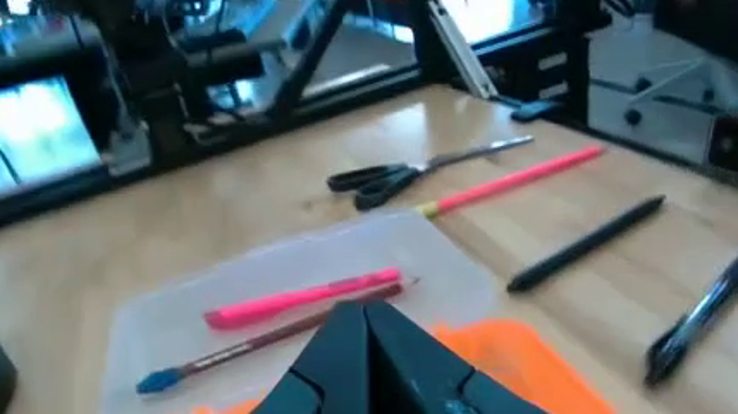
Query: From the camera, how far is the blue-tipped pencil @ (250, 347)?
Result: 35.0 cm.
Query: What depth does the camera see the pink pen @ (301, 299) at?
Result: 38.0 cm.
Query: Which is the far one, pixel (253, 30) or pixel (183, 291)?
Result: Pixel (253, 30).
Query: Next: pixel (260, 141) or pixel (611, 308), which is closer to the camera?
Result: Pixel (611, 308).
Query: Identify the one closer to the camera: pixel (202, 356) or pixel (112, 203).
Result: Pixel (202, 356).
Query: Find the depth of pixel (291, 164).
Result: 62.7 cm.
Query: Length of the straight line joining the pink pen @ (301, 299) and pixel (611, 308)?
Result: 19.0 cm.
